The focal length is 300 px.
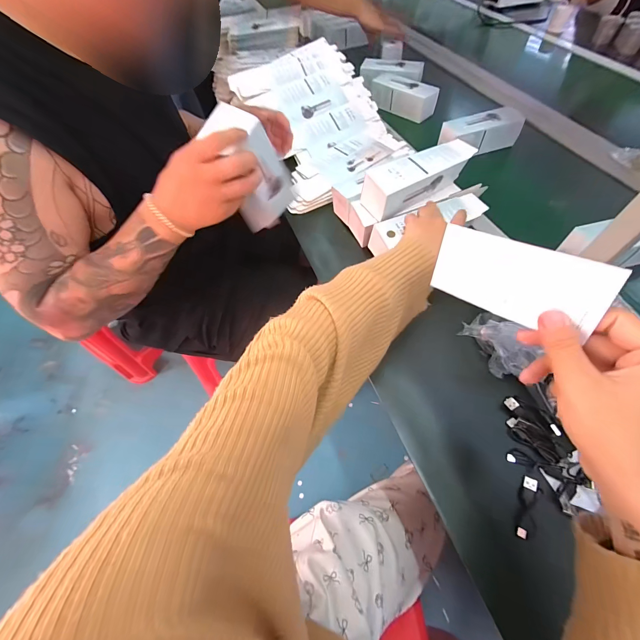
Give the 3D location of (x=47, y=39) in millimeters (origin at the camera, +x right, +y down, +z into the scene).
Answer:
(-326, -336, 360)

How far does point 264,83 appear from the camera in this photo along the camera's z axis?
735 millimetres

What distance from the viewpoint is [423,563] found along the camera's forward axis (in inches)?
20.25

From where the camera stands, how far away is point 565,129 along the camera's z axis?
0.713 m

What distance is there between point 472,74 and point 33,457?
6.409 feet

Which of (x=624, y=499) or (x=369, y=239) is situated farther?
(x=369, y=239)

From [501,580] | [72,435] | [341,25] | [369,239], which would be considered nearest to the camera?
[501,580]

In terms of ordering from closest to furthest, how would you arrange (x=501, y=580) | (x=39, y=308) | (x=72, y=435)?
1. (x=501, y=580)
2. (x=39, y=308)
3. (x=72, y=435)

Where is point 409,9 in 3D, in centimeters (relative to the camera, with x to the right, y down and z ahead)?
(45.8, -158.9, 154.3)

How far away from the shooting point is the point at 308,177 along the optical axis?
0.645 m

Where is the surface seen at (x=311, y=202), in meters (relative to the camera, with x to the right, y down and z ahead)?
(-0.017, -0.243, 0.620)

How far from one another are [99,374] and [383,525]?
4.072 feet

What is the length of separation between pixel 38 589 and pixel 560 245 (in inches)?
27.16

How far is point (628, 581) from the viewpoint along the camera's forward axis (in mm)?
166

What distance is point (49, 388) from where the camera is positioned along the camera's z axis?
1.225 m

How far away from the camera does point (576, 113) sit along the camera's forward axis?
1181mm

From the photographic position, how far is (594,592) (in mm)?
189

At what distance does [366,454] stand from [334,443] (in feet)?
0.382

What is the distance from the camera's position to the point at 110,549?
149 mm

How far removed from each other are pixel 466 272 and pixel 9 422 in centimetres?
175.1

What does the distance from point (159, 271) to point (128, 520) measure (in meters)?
0.342

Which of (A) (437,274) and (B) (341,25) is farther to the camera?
(B) (341,25)

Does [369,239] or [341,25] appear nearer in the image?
[369,239]
